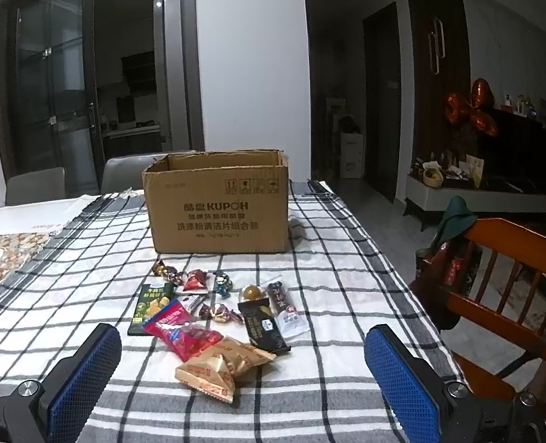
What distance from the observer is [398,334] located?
31.3 cm

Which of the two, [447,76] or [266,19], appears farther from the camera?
[447,76]

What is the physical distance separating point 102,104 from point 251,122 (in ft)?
10.040

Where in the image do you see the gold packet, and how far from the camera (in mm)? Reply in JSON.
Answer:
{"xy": [224, 363], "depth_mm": 238}

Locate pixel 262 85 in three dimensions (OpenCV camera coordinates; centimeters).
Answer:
(-4.1, -73.0, 148.4)

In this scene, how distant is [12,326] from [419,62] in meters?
2.915

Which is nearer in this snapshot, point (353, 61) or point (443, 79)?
point (443, 79)

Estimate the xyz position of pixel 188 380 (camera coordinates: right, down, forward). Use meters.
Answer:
(-0.076, 0.147, 0.238)

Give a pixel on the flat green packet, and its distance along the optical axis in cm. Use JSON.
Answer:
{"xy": [150, 306], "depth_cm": 34.1}

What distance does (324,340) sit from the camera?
0.313 metres

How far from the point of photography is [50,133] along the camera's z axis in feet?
5.053

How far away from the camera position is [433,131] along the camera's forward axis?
7.655 ft

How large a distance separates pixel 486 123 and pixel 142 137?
372.5 centimetres

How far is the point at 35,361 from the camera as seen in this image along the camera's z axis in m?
0.242

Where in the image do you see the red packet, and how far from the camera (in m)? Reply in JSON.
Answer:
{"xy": [181, 330], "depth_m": 0.294}

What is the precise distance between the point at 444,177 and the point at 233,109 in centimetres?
175.9

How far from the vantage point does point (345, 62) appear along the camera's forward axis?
342.6cm

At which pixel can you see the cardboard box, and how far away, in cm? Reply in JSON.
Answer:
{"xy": [219, 214], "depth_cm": 46.7}

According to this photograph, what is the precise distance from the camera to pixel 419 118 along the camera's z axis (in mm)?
2308

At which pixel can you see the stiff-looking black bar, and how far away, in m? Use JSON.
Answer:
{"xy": [263, 325], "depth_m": 0.325}

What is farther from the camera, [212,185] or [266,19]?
[266,19]

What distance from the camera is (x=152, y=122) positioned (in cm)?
356.8
